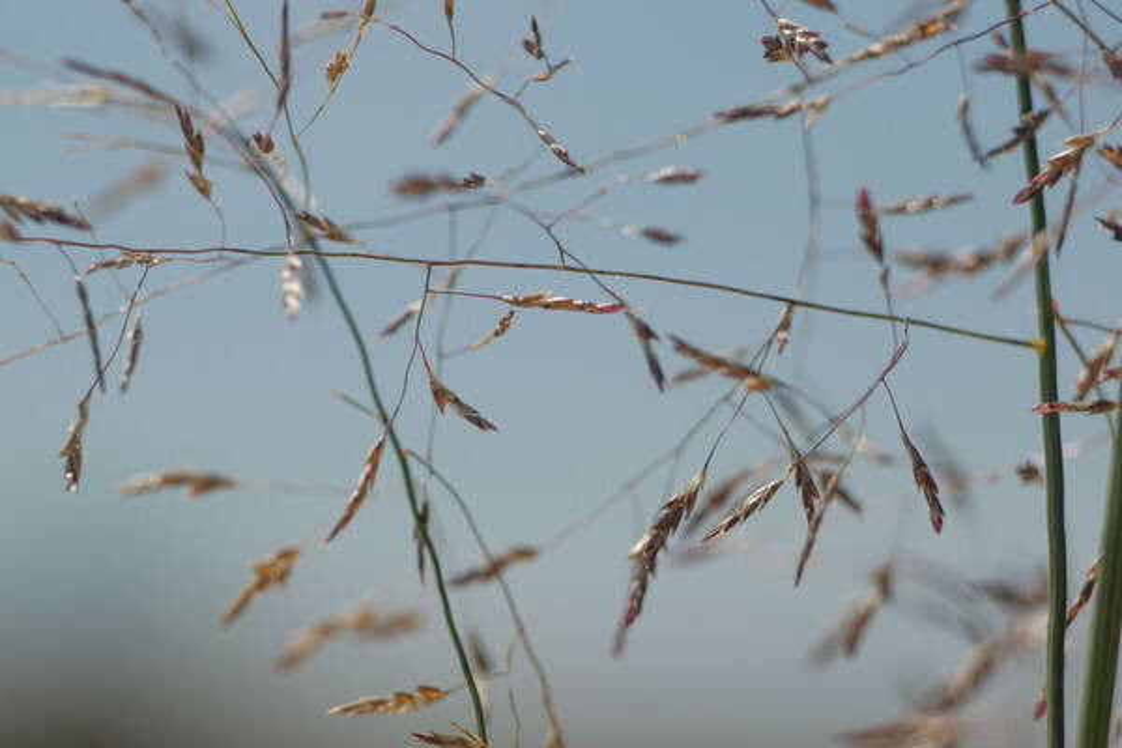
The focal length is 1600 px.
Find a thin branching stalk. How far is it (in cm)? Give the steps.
Location: (546, 266)
Edge pixels: (23, 236), (1033, 341)
Apparent size = √((1033 - 23)² + (341 - 236)²) = 1015 px
Actual size ≈ 5.4 cm
Depth = focal length × actual size / apparent size = 1600 × 5.4 / 1015 = 8.5 cm
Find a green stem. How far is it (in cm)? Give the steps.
Location: (378, 399)
Edge pixels: (227, 0), (485, 741)
Apparent size = √((485 - 227)² + (741 - 0)²) = 785 px
Actual size ≈ 4.3 cm
Depth = focal length × actual size / apparent size = 1600 × 4.3 / 785 = 8.8 cm
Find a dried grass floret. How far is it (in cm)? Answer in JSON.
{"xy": [178, 479], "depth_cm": 9.8}
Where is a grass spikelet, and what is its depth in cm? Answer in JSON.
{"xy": [343, 627], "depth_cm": 10.5}
